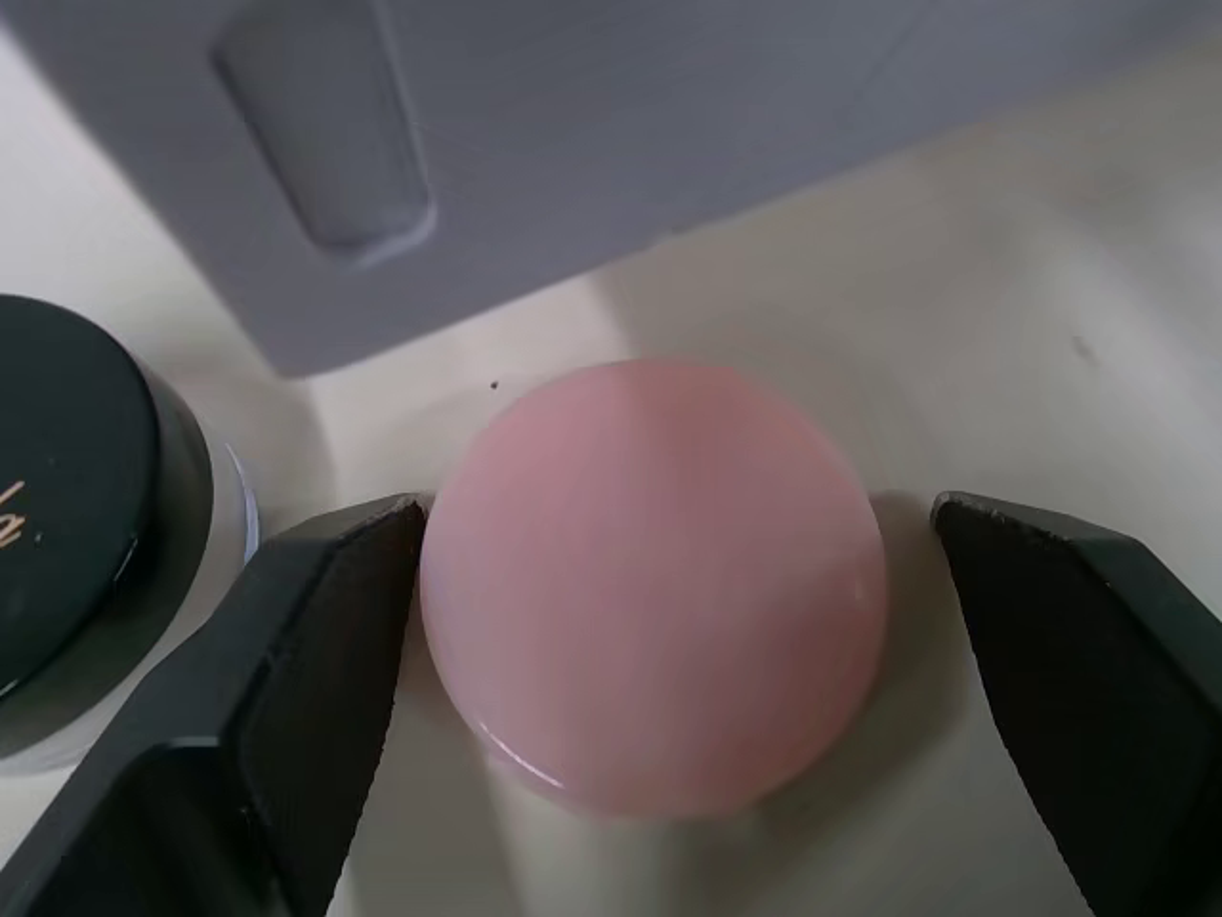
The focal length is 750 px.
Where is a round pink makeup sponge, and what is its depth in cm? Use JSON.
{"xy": [655, 574], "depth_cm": 8.3}
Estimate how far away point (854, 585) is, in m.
0.082
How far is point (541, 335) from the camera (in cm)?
11.4
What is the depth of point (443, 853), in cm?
8.3
